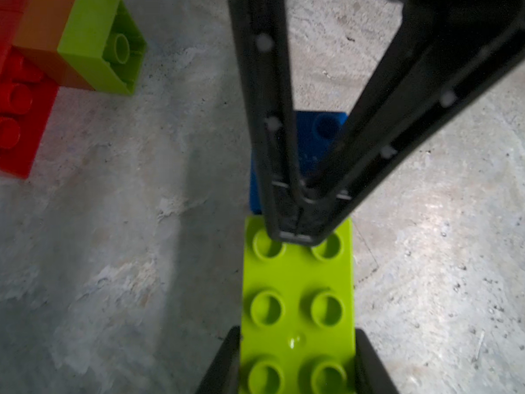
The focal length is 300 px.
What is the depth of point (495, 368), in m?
0.135
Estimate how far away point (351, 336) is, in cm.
8.0
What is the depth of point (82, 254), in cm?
13.6
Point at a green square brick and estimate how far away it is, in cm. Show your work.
Pixel: (297, 319)
Opposite edges: (241, 322), (353, 322)
Size in pixels = 353 - 241 = 112 px
Physical size: about 3.0 cm
Distance from the camera = focal length * physical size / size in pixels = 300 * 3.0 / 112 = 8.0 cm
